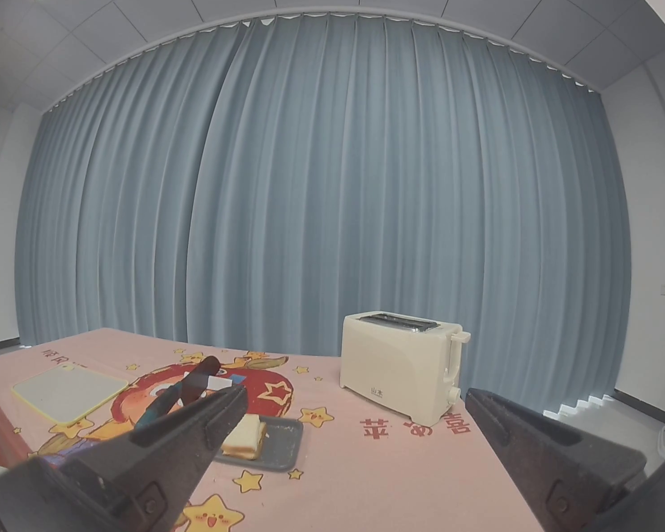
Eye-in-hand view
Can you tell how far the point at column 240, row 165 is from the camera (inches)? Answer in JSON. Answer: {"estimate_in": 46.1}
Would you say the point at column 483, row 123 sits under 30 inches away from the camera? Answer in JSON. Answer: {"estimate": false}
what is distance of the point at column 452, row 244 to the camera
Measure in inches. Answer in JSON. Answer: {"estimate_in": 43.0}
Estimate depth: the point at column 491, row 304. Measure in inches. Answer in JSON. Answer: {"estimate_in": 42.2}
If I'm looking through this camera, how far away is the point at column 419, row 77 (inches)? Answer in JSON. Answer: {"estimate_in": 43.6}
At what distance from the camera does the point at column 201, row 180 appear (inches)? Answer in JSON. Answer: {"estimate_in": 45.9}
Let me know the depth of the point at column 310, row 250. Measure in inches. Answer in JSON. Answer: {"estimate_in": 45.2}
